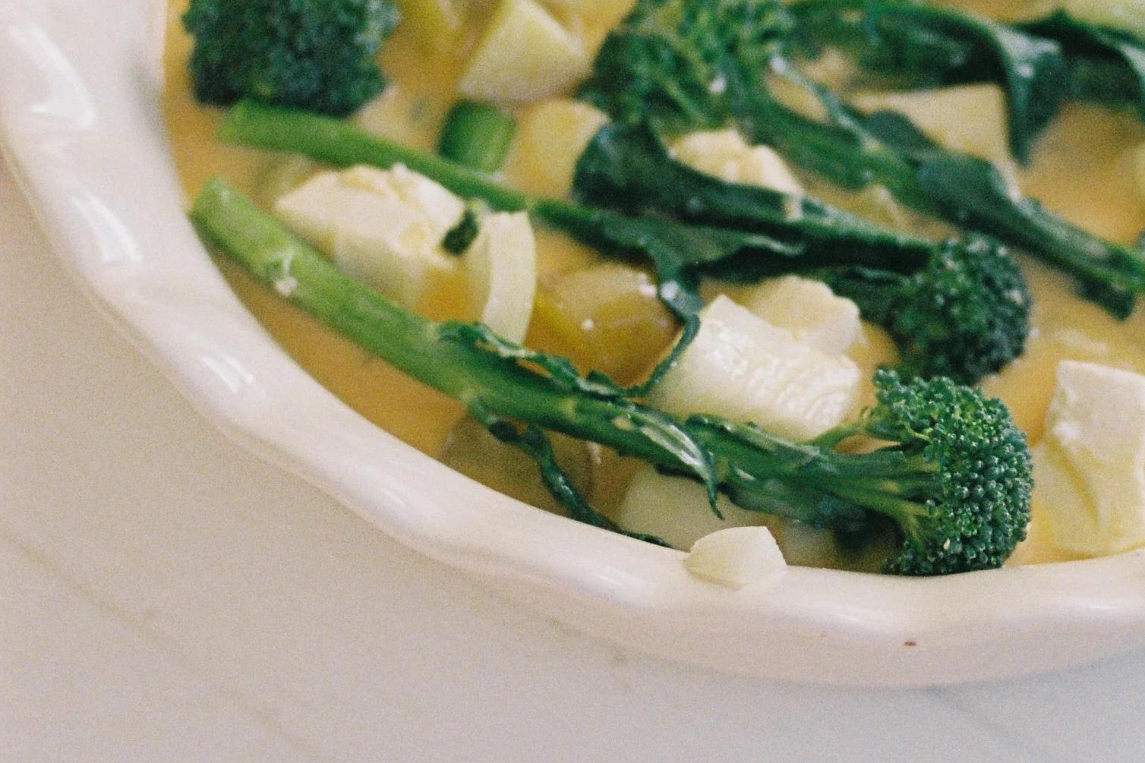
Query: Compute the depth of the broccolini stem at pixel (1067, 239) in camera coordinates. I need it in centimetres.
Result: 65.2 centimetres.
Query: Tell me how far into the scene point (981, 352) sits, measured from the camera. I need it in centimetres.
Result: 63.3 centimetres.
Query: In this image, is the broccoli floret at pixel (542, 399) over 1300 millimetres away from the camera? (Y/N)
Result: N.
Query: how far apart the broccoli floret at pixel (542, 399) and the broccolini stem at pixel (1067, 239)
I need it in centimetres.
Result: 9.7 centimetres.
